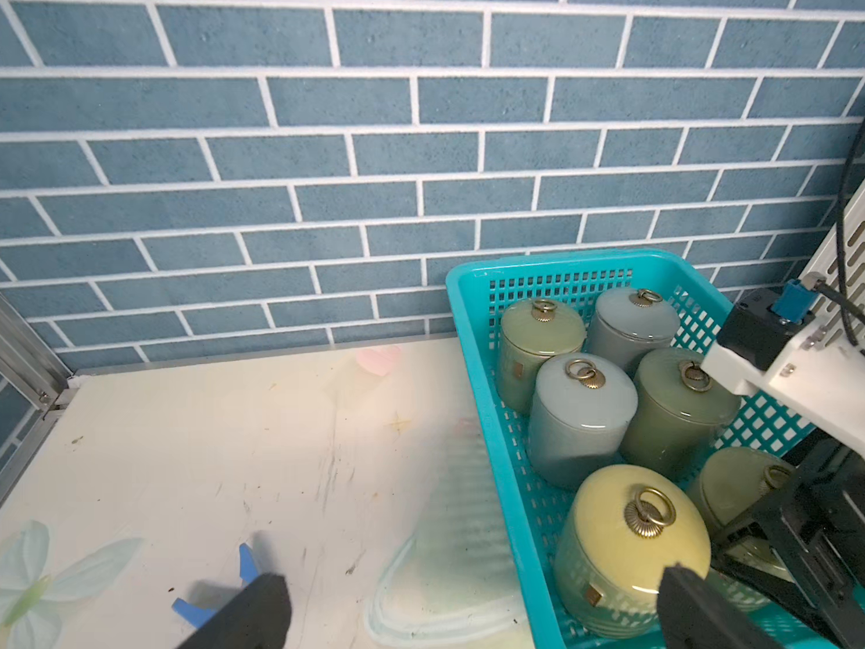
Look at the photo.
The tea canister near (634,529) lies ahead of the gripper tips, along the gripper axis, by 9.6 centimetres.
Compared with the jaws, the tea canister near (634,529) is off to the right.
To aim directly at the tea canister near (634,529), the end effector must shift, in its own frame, down.
